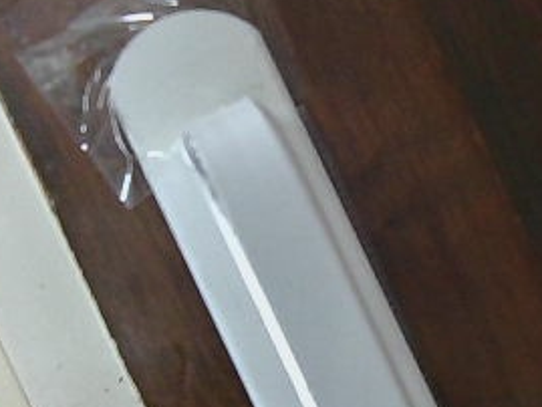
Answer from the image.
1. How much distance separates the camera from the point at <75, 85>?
roughly 18.3 centimetres
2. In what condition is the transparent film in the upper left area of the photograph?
Crumpled
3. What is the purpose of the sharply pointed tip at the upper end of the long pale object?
The upper end of the long pale object is rounded, not sharply pointed.
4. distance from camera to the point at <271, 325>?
roughly 14.4 centimetres
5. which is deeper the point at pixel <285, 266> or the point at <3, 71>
the point at <3, 71>
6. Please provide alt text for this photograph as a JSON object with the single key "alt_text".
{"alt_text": "A long, pale object with a rounded end and a raised strip along its length, beside clear wrinkled plastic on a dark brown surface."}
